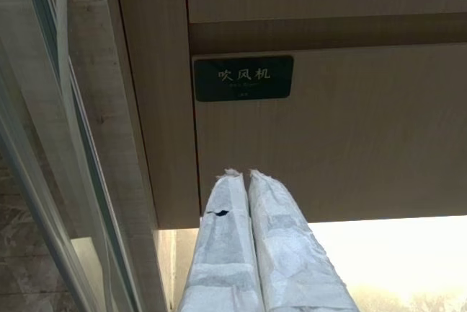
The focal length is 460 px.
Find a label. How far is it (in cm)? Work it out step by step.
Pixel: (242, 79)
Endpoints: (194, 81), (292, 76)
Size in pixels = √((292 − 194)² + (81 − 76)²) = 98 px
Actual size ≈ 10.2 cm
Depth = focal length × actual size ÷ size in pixels = 460 × 10.2 ÷ 98 = 47.9 cm
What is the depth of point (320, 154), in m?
0.56
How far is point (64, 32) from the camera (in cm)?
26.9
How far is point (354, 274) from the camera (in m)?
0.87
